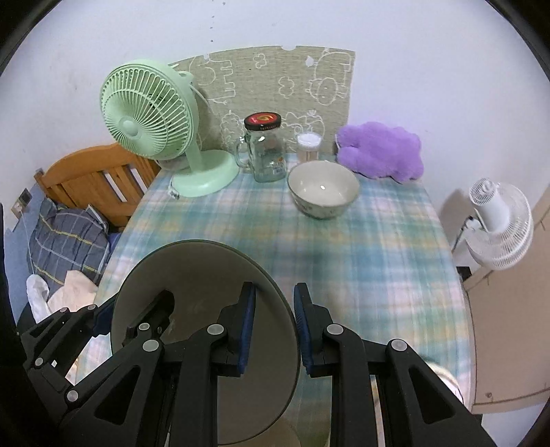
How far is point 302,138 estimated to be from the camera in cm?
43.2

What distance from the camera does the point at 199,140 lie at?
1.685 ft

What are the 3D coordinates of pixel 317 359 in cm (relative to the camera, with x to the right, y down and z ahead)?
(1.6, 4.4, 6.6)

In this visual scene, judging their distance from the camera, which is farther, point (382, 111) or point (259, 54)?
point (382, 111)

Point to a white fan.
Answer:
(498, 224)

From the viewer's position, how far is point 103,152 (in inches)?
19.83

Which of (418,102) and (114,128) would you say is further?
(418,102)

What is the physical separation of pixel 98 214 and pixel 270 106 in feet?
2.994

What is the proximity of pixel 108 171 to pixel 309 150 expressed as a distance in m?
0.707

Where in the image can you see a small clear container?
(309, 146)

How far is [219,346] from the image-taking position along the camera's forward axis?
7.1 centimetres

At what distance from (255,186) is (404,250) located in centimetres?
32.9

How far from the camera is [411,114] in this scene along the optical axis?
379mm

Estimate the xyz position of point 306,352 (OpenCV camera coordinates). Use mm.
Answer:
(12, 45, 71)

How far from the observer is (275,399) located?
0.287 feet

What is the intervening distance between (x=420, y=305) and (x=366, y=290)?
10.2 cm

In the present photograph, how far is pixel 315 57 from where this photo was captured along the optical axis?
12.73 inches

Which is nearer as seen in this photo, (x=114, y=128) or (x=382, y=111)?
(x=114, y=128)

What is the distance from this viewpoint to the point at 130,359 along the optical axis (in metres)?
0.052
